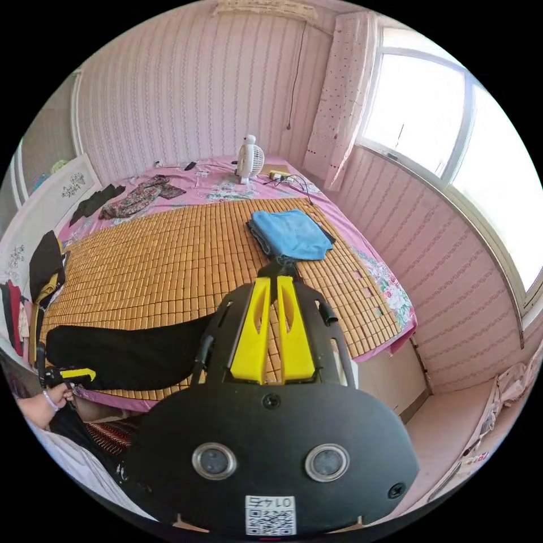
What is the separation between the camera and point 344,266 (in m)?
0.576

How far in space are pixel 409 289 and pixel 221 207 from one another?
138.7 centimetres

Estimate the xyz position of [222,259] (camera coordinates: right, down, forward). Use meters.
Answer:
(-0.173, -0.062, 0.531)

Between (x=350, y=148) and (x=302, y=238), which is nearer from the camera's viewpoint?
(x=302, y=238)

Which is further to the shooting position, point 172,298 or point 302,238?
point 302,238

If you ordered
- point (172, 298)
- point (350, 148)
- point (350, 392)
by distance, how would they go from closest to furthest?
point (350, 392) < point (172, 298) < point (350, 148)

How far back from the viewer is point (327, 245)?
0.595 meters

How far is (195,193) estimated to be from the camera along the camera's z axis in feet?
2.654

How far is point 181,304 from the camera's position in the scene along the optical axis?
41.4cm

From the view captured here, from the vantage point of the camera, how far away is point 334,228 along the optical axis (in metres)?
0.716

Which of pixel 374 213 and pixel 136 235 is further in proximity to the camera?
pixel 374 213

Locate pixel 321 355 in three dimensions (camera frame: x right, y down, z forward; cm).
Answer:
(2.2, 3.5, 6.4)

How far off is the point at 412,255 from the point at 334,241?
2.552 feet

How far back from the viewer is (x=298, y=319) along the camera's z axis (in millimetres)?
81

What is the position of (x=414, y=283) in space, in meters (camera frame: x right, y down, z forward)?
(1.049, 0.046, 0.893)

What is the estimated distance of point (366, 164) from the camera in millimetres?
1000

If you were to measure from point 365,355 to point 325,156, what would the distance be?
1.796 m

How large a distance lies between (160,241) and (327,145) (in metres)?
1.732

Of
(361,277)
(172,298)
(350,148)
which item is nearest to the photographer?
(172,298)

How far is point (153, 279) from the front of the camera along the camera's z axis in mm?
451

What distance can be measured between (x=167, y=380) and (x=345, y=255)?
72.8cm

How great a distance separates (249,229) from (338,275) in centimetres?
39.7

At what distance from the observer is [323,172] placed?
1.453 meters
